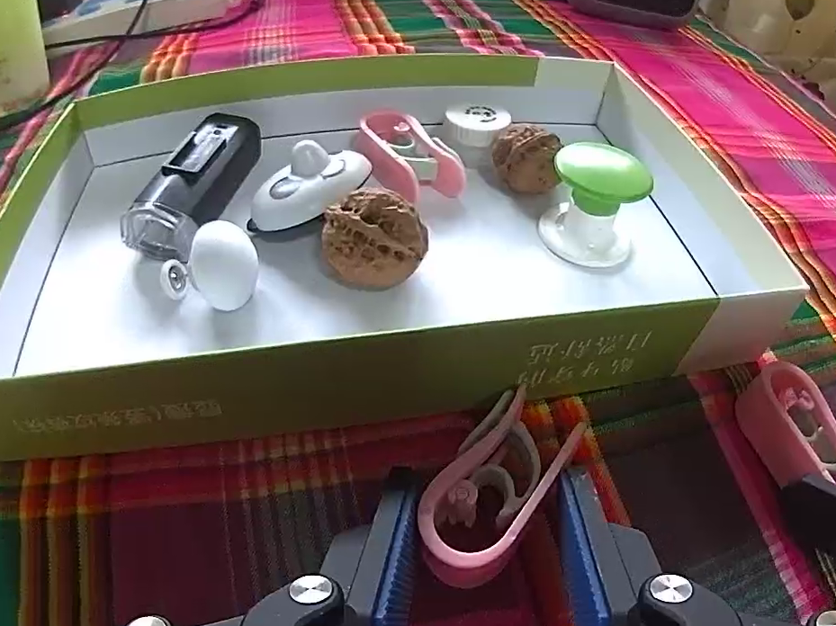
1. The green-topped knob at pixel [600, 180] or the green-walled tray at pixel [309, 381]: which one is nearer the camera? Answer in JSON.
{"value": "green-walled tray"}
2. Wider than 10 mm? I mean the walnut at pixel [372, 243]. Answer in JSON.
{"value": true}
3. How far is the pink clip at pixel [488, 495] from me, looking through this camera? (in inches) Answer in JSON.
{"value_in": 5.1}
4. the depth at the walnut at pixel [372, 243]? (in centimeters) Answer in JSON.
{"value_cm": 15.0}
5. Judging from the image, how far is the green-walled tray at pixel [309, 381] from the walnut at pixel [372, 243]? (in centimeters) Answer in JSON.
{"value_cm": 5.0}
